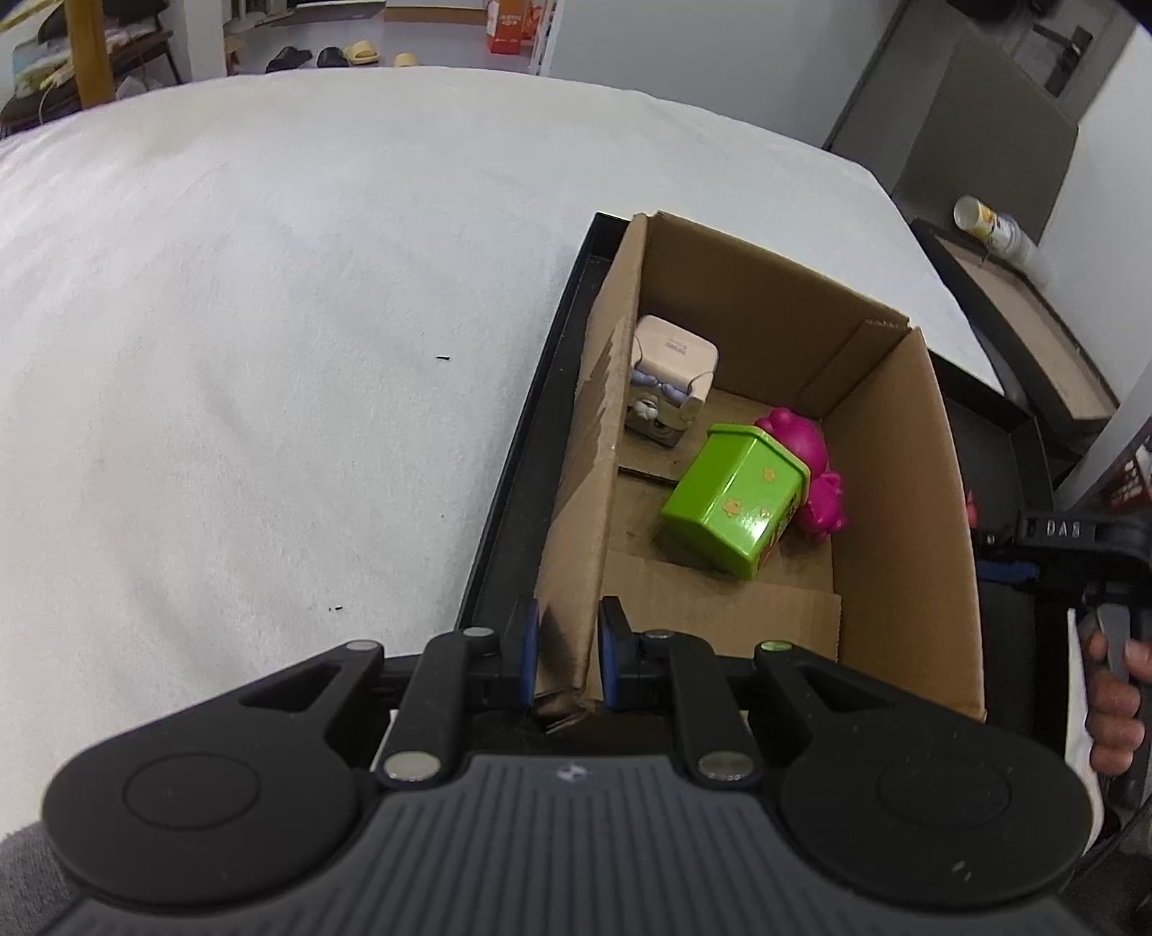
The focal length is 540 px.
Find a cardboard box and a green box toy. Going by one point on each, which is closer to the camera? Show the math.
Cardboard box: pixel (598, 461), depth ~ 15.4 cm
Green box toy: pixel (735, 497), depth ~ 19.9 cm
Compare the depths: 15.4 < 19.9
Closer to the camera: cardboard box
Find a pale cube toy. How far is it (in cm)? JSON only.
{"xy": [670, 378], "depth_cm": 22.1}
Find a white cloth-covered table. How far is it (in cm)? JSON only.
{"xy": [253, 324], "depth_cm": 25.1}
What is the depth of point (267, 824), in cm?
4.3
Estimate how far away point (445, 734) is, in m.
0.066
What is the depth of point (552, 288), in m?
0.308
